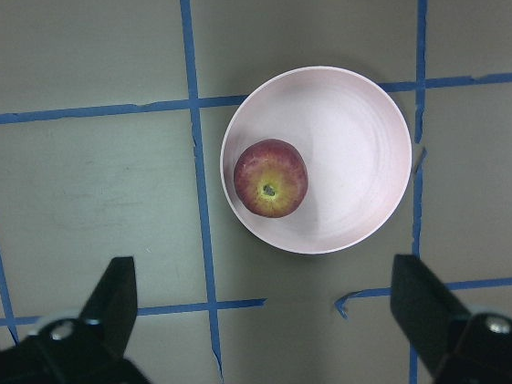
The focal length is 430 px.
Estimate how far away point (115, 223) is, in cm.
47.7
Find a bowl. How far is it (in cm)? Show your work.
Position in the image: (347, 129)
Endpoints: (220, 160), (411, 160)
Size in the image = 411 - 220 = 191 px
Physical size ~ 19.7 cm
Depth = focal length * physical size / size in the image = 430 * 19.7 / 191 = 44.4 cm
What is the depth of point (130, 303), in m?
0.13
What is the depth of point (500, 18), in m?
0.43
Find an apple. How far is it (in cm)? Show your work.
Position in the image: (270, 174)
Endpoints: (271, 139), (271, 217)
Size in the image = 217 - 139 = 78 px
Physical size ~ 7.5 cm
Depth = focal length * physical size / size in the image = 430 * 7.5 / 78 = 41.3 cm
